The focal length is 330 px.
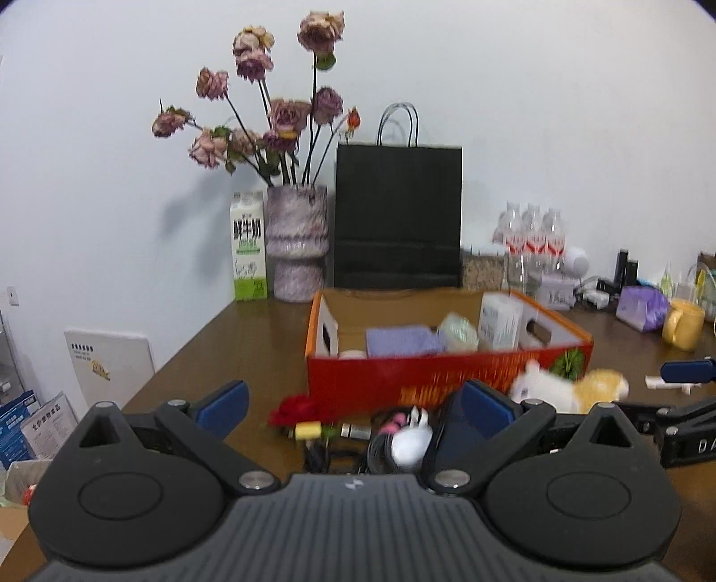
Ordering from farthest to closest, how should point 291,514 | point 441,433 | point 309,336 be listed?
point 309,336, point 441,433, point 291,514

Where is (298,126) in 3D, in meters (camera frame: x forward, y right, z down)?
(0.525, -0.100, -0.304)

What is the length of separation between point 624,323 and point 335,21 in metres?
0.81

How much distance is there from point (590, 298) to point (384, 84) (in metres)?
0.71

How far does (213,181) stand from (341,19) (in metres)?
0.50

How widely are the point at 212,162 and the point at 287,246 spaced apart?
22.3 cm

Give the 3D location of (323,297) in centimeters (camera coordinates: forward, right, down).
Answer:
(51.4, -5.0, -0.4)

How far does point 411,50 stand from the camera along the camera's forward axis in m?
0.63

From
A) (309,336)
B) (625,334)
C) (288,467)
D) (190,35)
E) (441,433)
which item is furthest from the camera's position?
(190,35)

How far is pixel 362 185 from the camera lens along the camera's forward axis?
635 millimetres

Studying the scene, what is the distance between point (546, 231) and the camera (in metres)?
0.72

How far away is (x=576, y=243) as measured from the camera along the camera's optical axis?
755 millimetres

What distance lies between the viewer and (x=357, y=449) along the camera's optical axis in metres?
0.27

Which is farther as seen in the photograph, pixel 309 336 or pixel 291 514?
pixel 309 336

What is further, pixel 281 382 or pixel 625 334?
pixel 625 334

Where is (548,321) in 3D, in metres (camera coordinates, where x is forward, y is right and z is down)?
(0.417, 0.273, 0.030)

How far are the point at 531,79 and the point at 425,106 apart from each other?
0.32m

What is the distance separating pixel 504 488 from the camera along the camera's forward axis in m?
0.05

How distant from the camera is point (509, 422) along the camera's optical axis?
3.76 inches

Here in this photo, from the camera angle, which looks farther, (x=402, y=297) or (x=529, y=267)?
(x=529, y=267)

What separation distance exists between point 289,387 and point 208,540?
1.164 ft

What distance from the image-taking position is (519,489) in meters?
0.05

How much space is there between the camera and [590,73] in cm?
60.5
